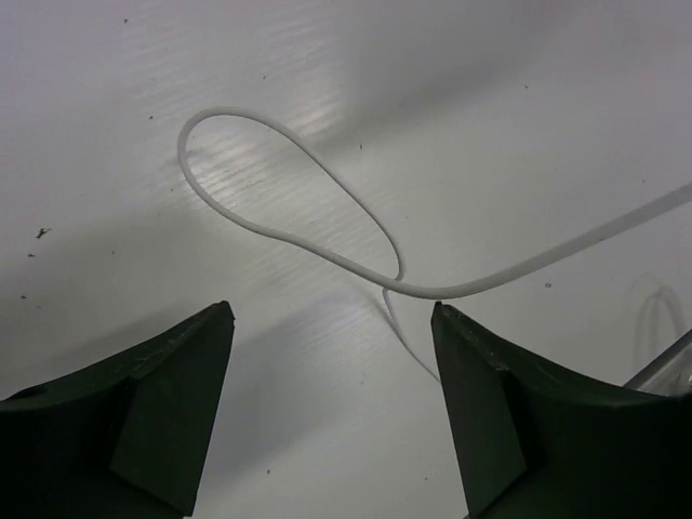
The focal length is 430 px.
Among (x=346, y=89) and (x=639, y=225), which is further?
(x=639, y=225)

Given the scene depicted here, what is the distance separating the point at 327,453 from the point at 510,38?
0.272 meters

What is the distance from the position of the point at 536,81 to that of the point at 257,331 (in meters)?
0.232

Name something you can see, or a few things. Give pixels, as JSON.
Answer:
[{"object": "thin white cable", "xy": [324, 243]}]

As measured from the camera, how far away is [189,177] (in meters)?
0.200

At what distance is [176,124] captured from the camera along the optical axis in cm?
19.6

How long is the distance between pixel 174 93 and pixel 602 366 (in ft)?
1.098

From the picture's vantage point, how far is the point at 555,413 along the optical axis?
6.2 cm

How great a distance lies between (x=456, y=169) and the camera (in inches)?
9.97

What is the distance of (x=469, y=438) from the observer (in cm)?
10.5

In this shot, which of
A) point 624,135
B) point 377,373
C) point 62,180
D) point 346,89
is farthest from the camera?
point 624,135

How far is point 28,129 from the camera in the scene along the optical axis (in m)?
0.175

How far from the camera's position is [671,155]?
323 mm

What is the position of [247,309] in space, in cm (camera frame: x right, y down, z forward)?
(-5.2, 2.5, 21.5)

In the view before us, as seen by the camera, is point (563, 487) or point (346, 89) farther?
point (346, 89)

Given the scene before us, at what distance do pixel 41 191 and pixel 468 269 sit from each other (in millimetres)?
224

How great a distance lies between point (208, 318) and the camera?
5.01 inches

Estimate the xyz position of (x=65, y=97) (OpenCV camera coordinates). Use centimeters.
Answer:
(-12.2, -6.9, 17.9)
